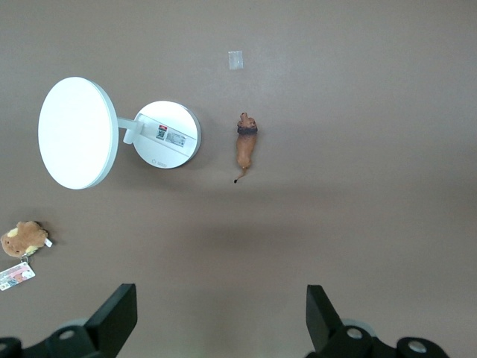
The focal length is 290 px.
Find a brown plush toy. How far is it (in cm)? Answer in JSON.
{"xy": [24, 239], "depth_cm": 55.8}
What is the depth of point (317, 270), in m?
0.575
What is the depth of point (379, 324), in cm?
59.1
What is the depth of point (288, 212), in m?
0.555
